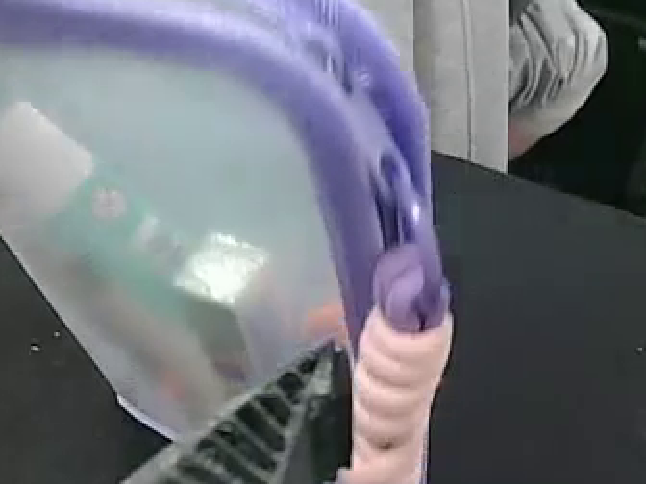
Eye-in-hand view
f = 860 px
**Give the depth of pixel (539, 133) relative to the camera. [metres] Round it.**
1.24 m, roughly.

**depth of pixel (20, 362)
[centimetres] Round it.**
32 cm or so.

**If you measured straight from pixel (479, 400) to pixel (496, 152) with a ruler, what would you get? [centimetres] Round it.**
My estimate is 45 cm.

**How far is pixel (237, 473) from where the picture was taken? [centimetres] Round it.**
Pixel (237, 473) sits about 10 cm away.

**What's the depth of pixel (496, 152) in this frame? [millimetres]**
About 744 mm from the camera.

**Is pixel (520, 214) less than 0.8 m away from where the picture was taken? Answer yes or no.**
Yes.

